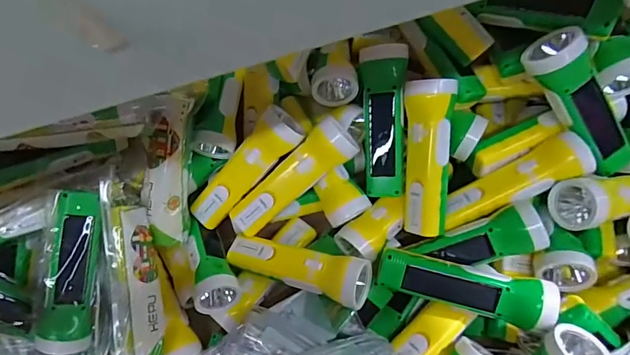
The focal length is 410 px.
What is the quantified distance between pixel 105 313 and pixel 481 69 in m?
0.510

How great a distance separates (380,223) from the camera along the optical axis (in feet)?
1.580

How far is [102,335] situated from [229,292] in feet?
0.468

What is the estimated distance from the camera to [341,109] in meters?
0.495

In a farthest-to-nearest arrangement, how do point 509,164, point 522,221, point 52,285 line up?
1. point 509,164
2. point 522,221
3. point 52,285

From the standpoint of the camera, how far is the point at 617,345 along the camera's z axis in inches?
16.47

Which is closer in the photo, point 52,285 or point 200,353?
point 52,285

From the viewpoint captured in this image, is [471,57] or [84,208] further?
[471,57]

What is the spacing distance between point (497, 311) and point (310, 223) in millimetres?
236

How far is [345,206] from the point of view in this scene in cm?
47.5

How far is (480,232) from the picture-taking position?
1.469 feet

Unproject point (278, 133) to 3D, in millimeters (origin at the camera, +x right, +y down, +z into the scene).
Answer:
(-40, -47, 446)

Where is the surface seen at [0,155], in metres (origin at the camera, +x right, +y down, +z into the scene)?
(-0.297, -0.021, 0.364)

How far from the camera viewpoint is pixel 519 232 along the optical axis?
17.09 inches

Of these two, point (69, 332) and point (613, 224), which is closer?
point (69, 332)

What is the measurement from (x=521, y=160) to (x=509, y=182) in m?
0.028

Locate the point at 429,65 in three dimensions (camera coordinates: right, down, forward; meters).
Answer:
(0.127, -0.125, 0.488)

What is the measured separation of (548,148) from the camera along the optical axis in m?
0.471

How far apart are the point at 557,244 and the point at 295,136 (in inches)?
11.92

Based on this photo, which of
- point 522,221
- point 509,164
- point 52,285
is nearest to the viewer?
point 52,285

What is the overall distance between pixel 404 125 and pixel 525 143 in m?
0.137

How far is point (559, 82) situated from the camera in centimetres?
43.3

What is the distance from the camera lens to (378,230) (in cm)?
48.0
